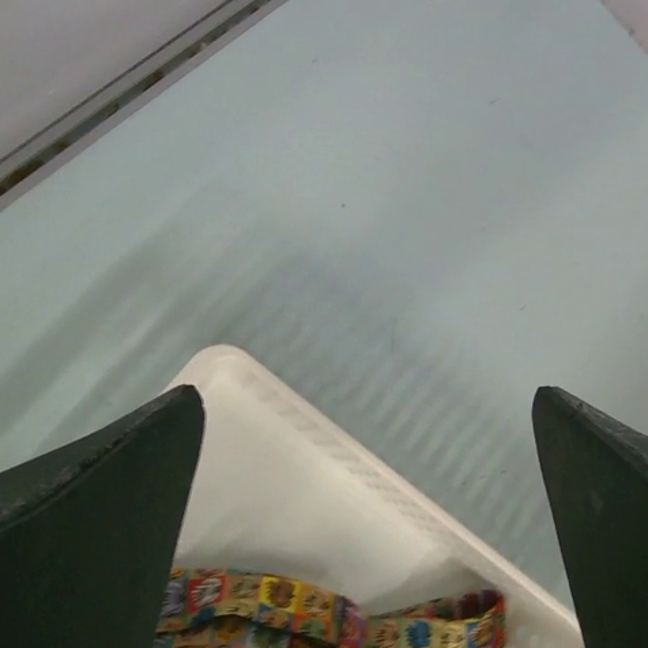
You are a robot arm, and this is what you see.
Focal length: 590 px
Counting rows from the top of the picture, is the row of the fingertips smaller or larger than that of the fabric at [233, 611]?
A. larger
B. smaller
B
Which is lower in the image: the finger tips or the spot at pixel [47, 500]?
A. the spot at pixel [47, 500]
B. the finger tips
A
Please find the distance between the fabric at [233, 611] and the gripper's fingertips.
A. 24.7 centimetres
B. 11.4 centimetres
A
